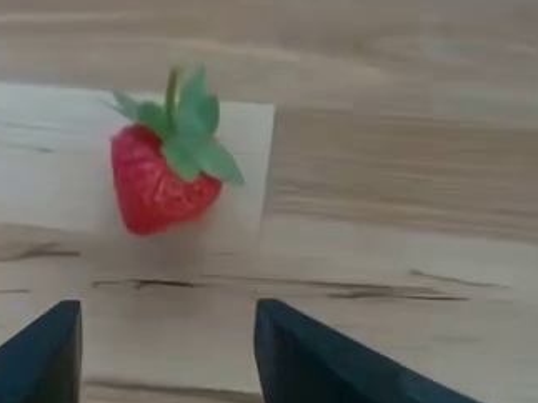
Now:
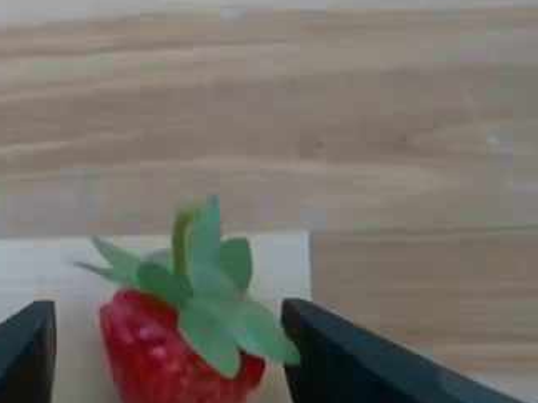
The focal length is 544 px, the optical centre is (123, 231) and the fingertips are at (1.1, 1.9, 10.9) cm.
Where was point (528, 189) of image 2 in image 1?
[448, 90]
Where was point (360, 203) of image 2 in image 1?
[317, 88]
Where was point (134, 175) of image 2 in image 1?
[147, 46]
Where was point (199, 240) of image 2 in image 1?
[187, 96]
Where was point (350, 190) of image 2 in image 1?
[312, 77]
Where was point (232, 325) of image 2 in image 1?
[200, 157]
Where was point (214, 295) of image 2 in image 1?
[191, 135]
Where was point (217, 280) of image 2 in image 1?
[195, 125]
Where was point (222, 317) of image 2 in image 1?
[194, 151]
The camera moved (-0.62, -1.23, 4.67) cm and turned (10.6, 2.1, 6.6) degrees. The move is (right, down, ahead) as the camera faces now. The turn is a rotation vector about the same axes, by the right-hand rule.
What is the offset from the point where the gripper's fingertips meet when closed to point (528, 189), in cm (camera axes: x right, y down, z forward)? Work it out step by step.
Same point in image 1: (448, 90)
Lens distortion: small
Corrected for the turn = (448, 90) rotated by (-10.6, -2.1, -6.6) degrees = (399, 162)
Disparity in x = 399 - 528 = -129 px
Pixels from centre = 399 - 123 = 276 px
Depth = (focal length * move right - pixels from centre * move ahead) / disparity = (544 * (-0.62) - 276 * 4.67) / (-129) = (-337.28 - 1288.92) / (-129) = -1626.2 / (-129) = 12.6 cm
Right of the camera = (x - centre x) * depth / focal length = (528 - 123) * 12.6 / 544 = 9.4 cm
Down from the camera = (y - centre y) * depth / focal length = (189 - 231) * 12.6 / 544 = -1.0 cm
From the fingertips = (right, down, depth) - fingertips = (9.4, -1.0, 12.6) - (1.1, 1.9, 10.9) = (8.3, -2.9, 1.7) cm
Would closing now pinch that exact spot? no
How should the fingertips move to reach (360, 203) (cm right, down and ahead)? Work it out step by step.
Same point in image 1: (317, 88)
Lens distortion: small
Corrected for the turn = (317, 88) rotated by (-10.6, -2.1, -6.6) degrees = (278, 174)
Disparity in x = 278 - 360 = -82 px
Pixels from centre = 278 - 123 = 155 px
Depth = (focal length * move right - pixels from centre * move ahead) / disparity = (544 * (-0.62) - 155 * 4.67) / (-82) = (-337.28 - 723.85) / (-82) = -1061.13 / (-82) = 12.9 cm
Right of the camera = (x - centre x) * depth / focal length = (360 - 123) * 12.9 / 544 = 5.6 cm
Down from the camera = (y - centre y) * depth / focal length = (203 - 231) * 12.9 / 544 = -0.7 cm
From the fingertips = (right, down, depth) - fingertips = (5.6, -0.7, 12.9) - (1.1, 1.9, 10.9) = (4.5, -2.6, 2.0) cm
Would closing now pinch that exact spot? no
